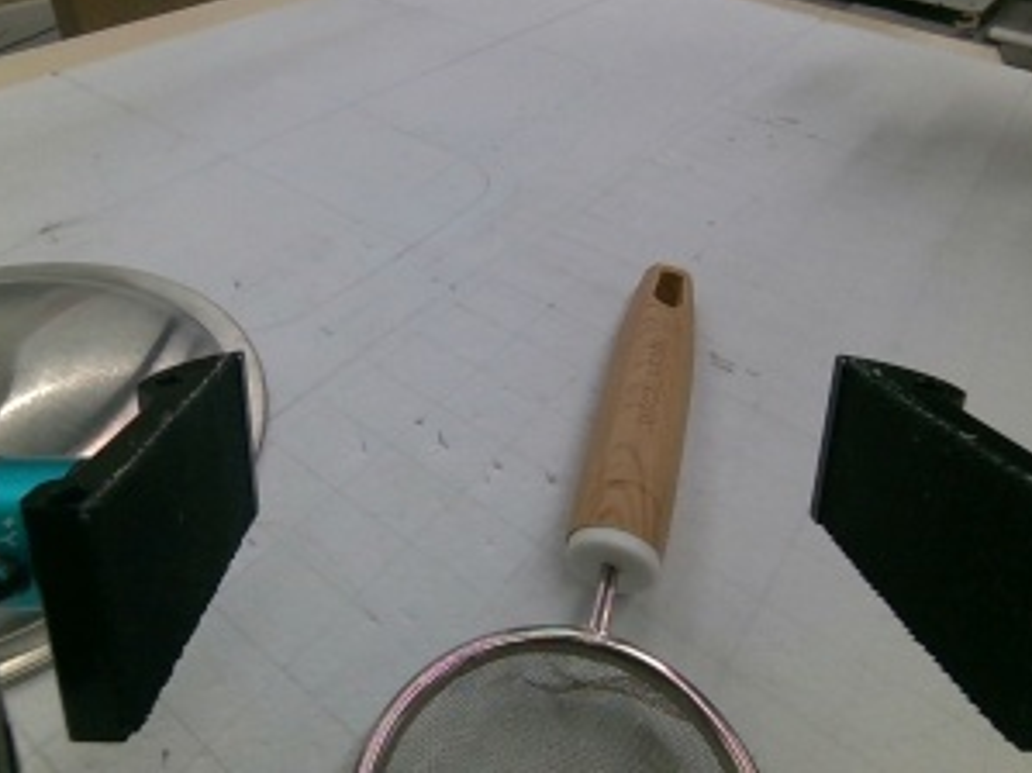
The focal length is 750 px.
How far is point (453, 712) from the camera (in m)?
0.147
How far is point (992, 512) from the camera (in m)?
0.070
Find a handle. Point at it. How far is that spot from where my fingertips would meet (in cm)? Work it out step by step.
Where the fingertips would meet: at (526, 408), depth ~ 11.4 cm
Handle: at (636, 436), depth ~ 17.9 cm
Ahead = object depth - fingertip depth = 17.9 - 11.4 = 6.5 cm
Right of the fingertips ~ 3.2 cm
Down from the fingertips ~ 1.1 cm
Total distance = sqrt(ahead**2 + right**2 + down**2) = sqrt(6.5**2 + 3.2**2 + 1.1**2) = 7.3 cm
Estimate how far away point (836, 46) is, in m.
0.463
